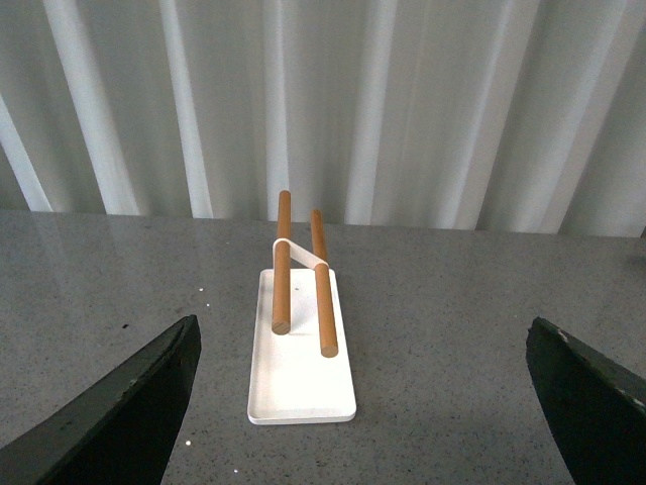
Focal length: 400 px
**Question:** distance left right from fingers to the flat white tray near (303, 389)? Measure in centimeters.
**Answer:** left: 2.8 cm

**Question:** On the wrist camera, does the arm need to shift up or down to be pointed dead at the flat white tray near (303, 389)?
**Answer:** down

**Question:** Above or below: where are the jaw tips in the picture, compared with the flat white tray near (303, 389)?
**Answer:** above

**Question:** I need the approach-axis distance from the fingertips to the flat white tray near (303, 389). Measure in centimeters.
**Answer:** 20.8 cm

